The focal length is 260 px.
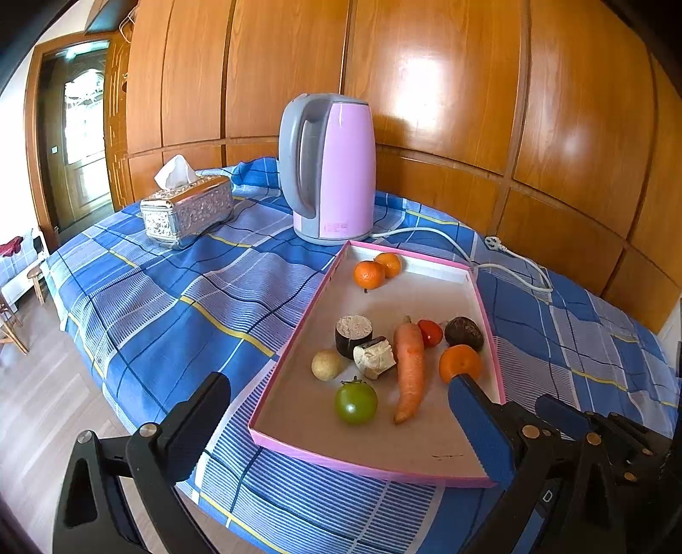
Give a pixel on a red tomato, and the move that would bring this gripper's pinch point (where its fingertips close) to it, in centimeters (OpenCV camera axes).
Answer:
(429, 333), offset (9.1, 0.1, 11.8)

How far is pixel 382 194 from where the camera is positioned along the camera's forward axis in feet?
1.766

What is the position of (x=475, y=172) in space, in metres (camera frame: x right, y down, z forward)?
(0.288, -0.263, 0.454)

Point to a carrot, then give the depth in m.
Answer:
(409,367), 0.212 m

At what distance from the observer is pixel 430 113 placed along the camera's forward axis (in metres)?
0.420

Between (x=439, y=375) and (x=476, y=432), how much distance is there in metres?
0.161

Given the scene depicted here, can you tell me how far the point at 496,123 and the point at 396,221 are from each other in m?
0.318

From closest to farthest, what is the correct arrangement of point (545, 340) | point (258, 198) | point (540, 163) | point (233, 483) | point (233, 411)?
point (233, 483) → point (233, 411) → point (545, 340) → point (540, 163) → point (258, 198)

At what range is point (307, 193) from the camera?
1.205 feet

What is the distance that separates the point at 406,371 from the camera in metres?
0.211

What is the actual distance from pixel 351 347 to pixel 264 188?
57.2 centimetres

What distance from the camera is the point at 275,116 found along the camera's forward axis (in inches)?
21.42

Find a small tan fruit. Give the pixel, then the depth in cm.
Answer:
[326, 365], 20.6 cm

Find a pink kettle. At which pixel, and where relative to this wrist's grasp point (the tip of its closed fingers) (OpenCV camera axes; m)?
(328, 171), offset (-0.015, -0.217, 0.217)

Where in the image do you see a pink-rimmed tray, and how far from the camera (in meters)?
(294, 341), 0.223 meters

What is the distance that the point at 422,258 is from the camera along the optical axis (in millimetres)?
360

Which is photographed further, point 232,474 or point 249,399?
point 249,399

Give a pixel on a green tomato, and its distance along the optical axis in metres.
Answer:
[356,403], 0.173 metres

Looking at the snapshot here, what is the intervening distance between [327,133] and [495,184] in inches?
14.68

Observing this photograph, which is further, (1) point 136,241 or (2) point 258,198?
(2) point 258,198

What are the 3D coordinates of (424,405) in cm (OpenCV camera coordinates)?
(7.3, 9.2, 20.3)

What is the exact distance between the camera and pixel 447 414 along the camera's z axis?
19.6 centimetres

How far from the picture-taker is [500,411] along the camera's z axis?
74 mm
